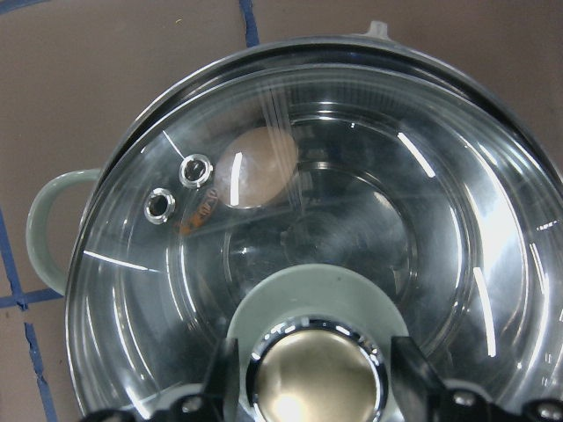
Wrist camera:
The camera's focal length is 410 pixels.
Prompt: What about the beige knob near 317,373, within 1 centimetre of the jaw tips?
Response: no

